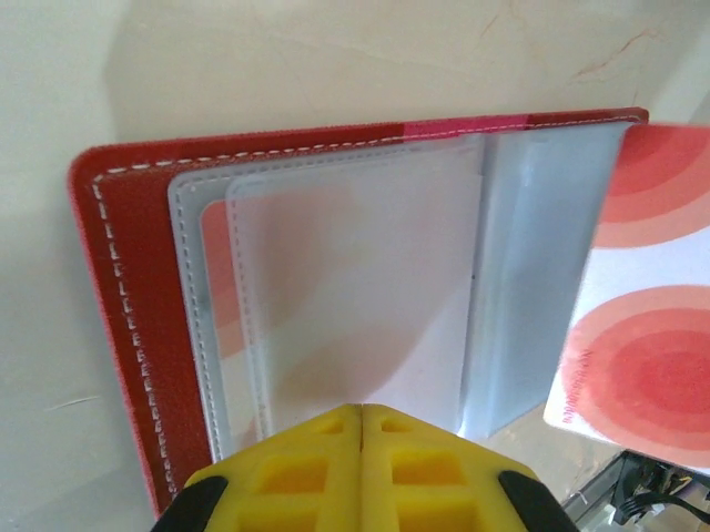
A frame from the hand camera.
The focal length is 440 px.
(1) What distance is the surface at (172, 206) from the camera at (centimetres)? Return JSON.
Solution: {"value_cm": 6.5}
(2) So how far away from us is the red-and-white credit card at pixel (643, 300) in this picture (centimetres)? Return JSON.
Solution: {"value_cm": 11.0}
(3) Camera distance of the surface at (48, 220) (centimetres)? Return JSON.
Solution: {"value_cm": 6.1}
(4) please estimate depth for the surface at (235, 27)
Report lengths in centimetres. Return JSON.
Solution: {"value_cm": 6.6}
